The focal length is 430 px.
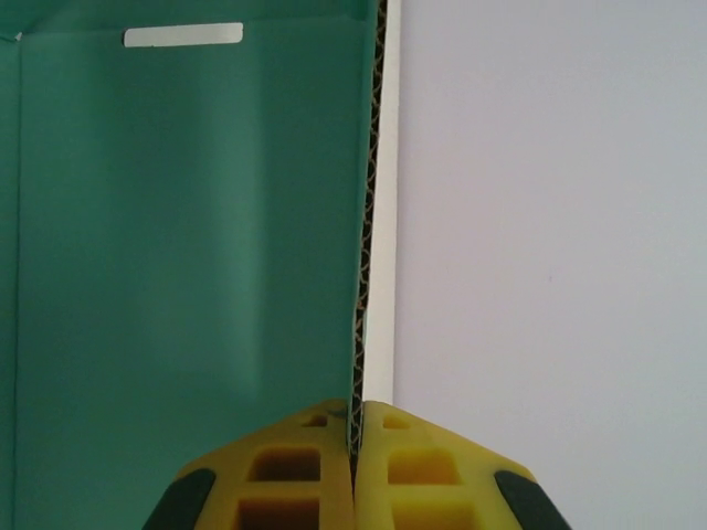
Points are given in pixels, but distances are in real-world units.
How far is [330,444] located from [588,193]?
436mm

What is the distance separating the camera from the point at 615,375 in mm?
450

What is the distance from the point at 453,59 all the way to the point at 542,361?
1.123ft

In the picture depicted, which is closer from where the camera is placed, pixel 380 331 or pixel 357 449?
pixel 357 449

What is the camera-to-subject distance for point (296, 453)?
2.85 inches

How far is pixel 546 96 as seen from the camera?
1.386 ft

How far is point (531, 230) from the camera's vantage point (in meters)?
0.455

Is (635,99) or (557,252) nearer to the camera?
(635,99)

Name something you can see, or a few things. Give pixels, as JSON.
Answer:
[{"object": "paper box", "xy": [188, 243]}]

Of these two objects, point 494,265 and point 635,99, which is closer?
point 635,99

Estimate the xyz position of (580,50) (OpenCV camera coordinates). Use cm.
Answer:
(21.2, -20.2, 40.3)

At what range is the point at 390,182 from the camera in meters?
0.478

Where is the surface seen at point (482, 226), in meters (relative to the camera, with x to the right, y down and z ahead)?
(0.139, -0.041, 0.476)

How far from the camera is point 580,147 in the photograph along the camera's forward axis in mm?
420

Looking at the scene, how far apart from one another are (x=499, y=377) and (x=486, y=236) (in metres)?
0.168

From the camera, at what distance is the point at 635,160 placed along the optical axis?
404 millimetres

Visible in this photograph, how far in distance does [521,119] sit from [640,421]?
1.110 ft

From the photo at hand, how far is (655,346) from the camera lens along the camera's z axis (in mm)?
429
